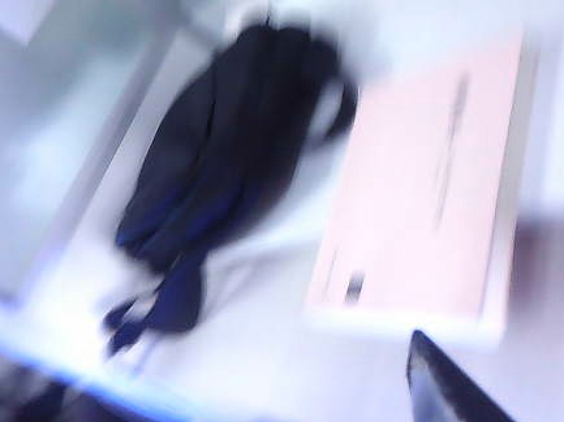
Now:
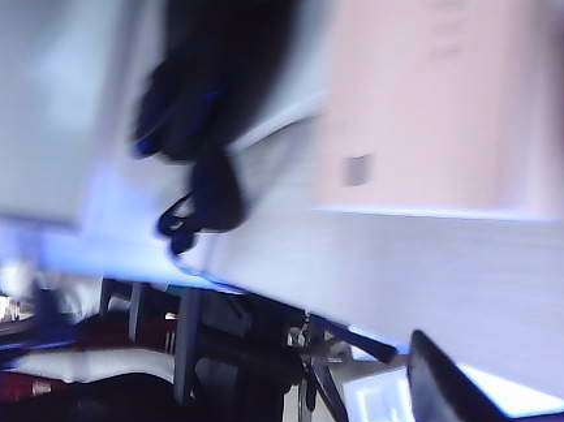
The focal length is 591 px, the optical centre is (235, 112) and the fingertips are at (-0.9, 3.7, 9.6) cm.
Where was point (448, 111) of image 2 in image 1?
[432, 256]
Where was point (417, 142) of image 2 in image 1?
[405, 271]
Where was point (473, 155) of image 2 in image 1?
[453, 285]
